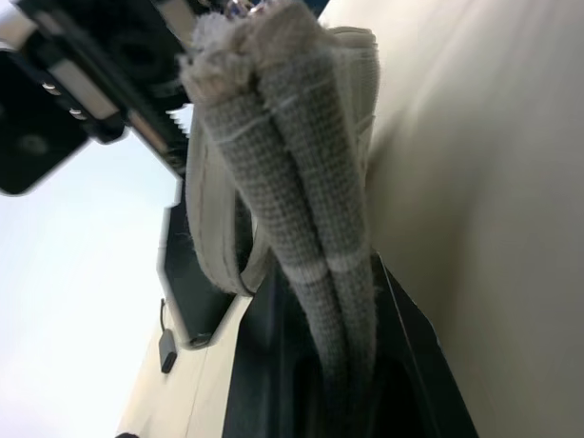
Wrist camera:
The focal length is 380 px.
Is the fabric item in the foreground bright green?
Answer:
No, the fabric item in the foreground is grey.
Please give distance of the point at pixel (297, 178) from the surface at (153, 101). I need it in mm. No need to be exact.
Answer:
79
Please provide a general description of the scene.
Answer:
A grey, woven fabric item with lighter lines appears prominently in the foreground, close to the camera. Dark mechanical parts are visible around it, against a pale surface and a bright white area. A small dark object with a thin loop or cord lies in the background on the left.
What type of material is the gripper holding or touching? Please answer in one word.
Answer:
Fabric
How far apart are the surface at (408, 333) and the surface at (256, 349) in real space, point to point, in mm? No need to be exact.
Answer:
26
